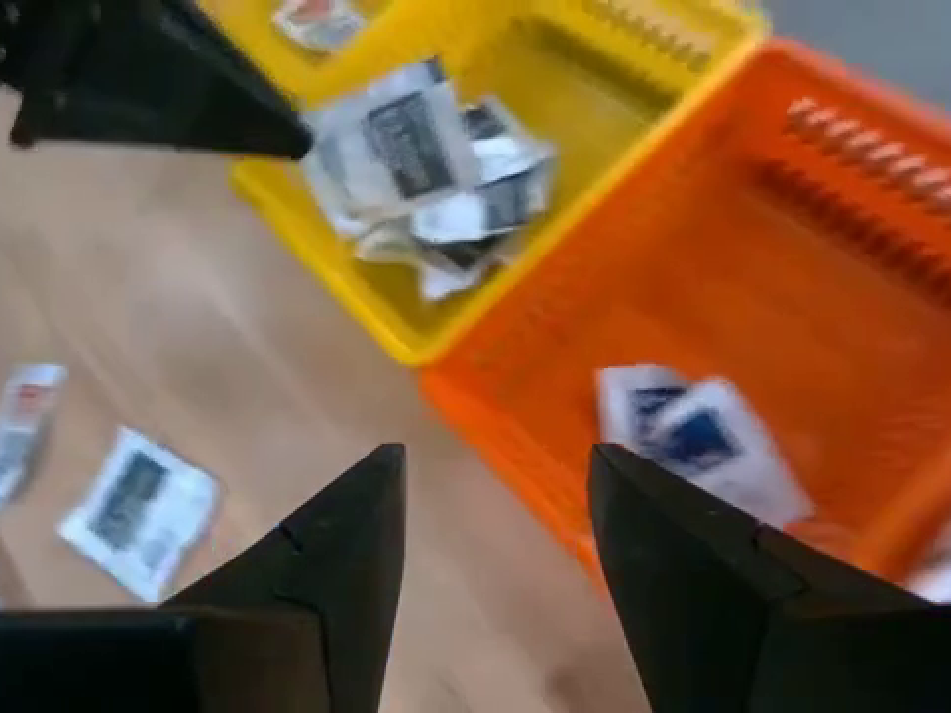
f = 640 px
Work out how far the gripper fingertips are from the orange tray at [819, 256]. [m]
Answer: ~0.171m
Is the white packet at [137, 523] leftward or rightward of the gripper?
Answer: left
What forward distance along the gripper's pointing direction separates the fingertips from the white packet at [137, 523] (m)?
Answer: ~0.120m
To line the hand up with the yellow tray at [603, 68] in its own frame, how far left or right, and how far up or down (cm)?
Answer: 5.1cm to the right, 7.4cm up
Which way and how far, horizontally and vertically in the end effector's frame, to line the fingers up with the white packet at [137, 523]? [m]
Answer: 0.136m to the left, 0.097m down
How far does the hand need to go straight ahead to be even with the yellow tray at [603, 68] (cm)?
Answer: ~18.6cm
